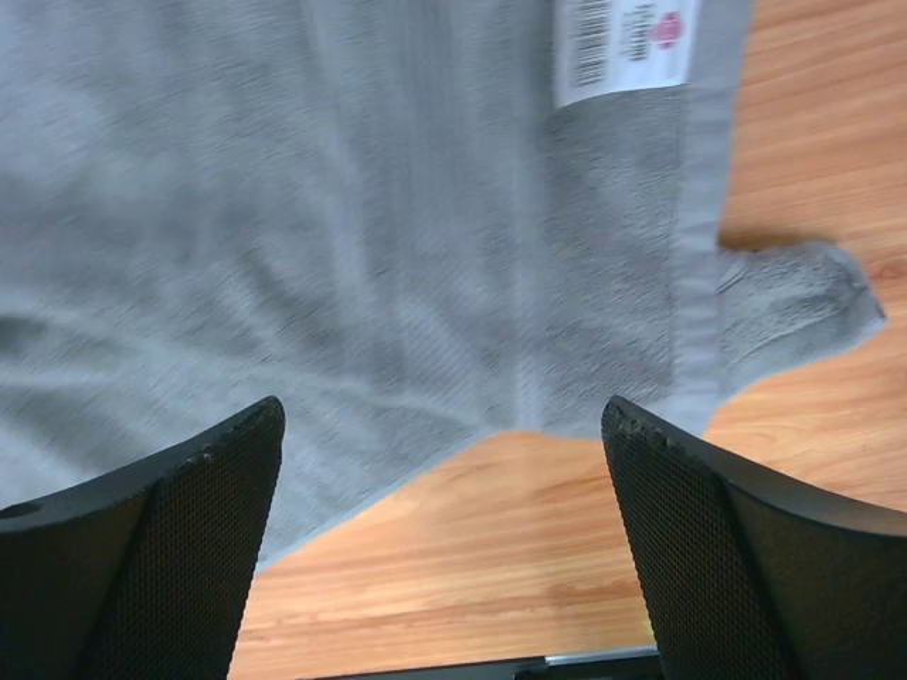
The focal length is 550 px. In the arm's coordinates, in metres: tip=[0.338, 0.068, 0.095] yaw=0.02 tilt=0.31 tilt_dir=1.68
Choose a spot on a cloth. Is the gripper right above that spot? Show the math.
Cloth: at (332, 206)
Spot straight below the gripper: (450, 287)
Error right in the image ~ -0.041 m
Error up in the image ~ 0.033 m
Image right, in the arm's axes = (cos(yaw), sin(yaw)) = (cos(0.02), sin(0.02)) = (1.000, 0.020)
Image up, in the arm's axes = (-sin(yaw), cos(yaw)) = (-0.020, 1.000)
Move = error right * image right + error up * image up = -0.041 * (1.000, 0.020) + 0.033 * (-0.020, 1.000) = (-0.042, 0.032) m
Goal = tip + move = (0.338, 0.068) + (-0.042, 0.032) = (0.296, 0.100) m
Length of the move = sqrt((-0.042)**2 + 0.032**2) = 0.053 m
Lined up (within 0.02 m)? 0.053 >= 0.02, so no
